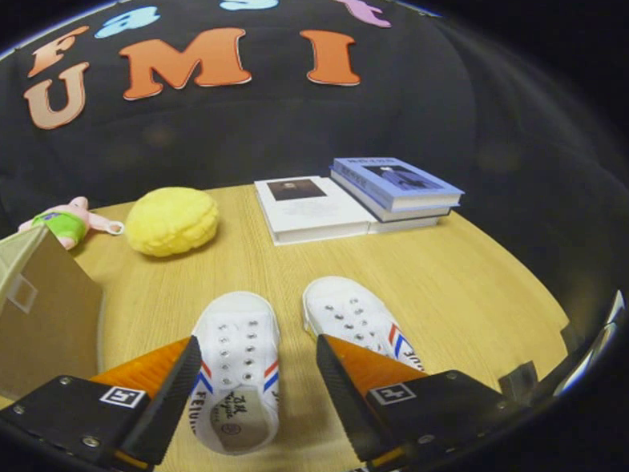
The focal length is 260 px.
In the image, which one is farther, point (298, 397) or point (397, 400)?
point (298, 397)

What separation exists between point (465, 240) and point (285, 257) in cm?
33.1

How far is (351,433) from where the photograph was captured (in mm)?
84

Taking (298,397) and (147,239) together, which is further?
(147,239)

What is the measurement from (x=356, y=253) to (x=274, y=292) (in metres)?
0.139

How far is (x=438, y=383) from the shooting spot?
0.083m

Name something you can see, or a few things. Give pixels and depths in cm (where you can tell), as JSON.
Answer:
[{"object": "beige fabric storage box", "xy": [15, 324]}, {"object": "light wooden tabletop", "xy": [460, 272], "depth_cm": 33.7}, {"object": "yellow bun-shaped cushion", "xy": [171, 220], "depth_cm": 27.8}]

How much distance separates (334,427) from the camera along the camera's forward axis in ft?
0.541

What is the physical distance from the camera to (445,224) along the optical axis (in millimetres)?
449

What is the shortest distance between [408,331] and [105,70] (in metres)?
0.733

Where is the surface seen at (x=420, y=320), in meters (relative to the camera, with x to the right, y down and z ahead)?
(0.130, 0.097, 0.269)

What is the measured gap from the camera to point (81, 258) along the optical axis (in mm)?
276

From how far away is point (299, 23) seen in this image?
0.430m

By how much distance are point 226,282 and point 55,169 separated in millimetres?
609

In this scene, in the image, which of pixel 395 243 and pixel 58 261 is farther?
pixel 395 243

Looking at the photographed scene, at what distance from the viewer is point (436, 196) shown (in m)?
0.399

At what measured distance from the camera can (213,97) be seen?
474 millimetres

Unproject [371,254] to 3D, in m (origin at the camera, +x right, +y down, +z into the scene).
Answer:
(0.084, 0.027, 0.367)
